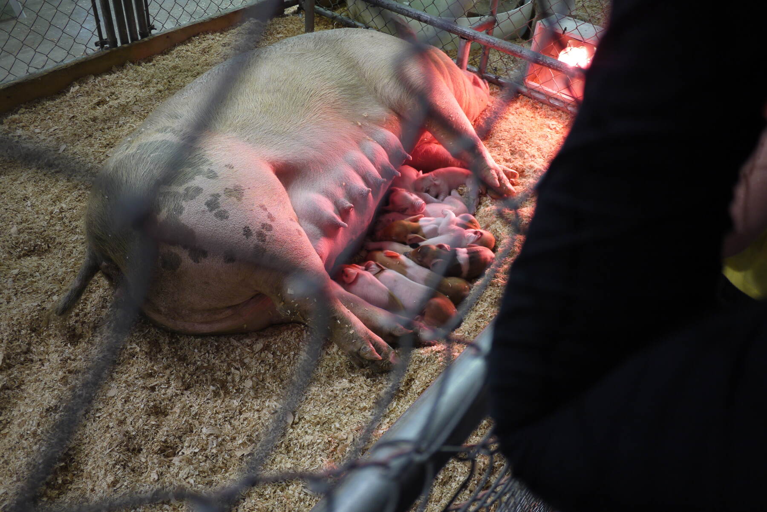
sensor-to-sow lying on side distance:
251 centimeters
